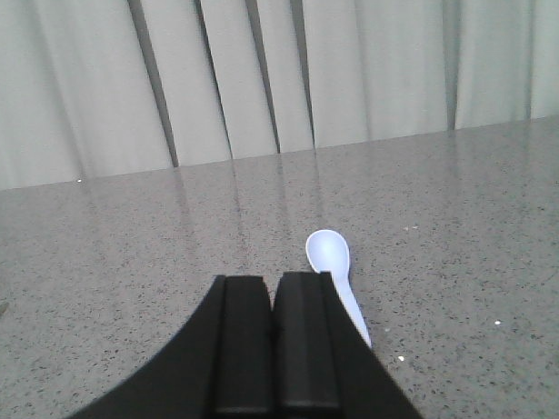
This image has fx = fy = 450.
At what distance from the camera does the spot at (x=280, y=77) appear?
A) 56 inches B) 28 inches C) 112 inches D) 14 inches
B
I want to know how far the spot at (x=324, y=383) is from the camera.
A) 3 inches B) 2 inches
A
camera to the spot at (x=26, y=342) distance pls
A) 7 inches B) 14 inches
B
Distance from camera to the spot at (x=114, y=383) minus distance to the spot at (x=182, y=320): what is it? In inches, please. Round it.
-2 inches
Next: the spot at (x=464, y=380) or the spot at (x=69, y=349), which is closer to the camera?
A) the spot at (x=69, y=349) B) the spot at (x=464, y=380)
B
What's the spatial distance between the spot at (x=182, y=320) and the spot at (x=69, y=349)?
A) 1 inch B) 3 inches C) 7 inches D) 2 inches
B
